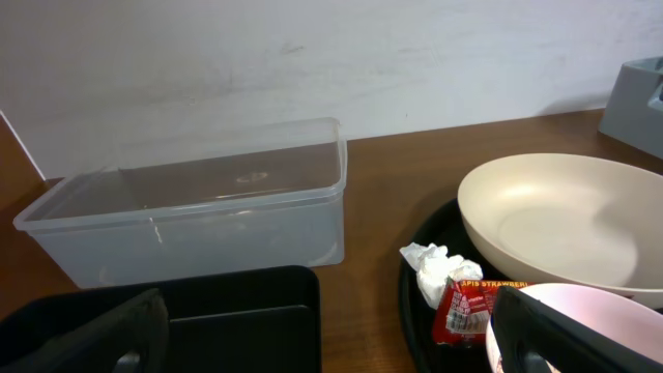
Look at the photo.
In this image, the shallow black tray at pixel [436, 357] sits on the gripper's right.
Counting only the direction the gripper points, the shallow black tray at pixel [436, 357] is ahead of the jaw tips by 9.7 centimetres.
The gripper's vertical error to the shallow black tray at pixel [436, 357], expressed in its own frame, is 15.1 centimetres down.
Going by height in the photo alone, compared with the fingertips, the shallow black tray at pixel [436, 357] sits lower.
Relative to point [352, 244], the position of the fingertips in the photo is lower.
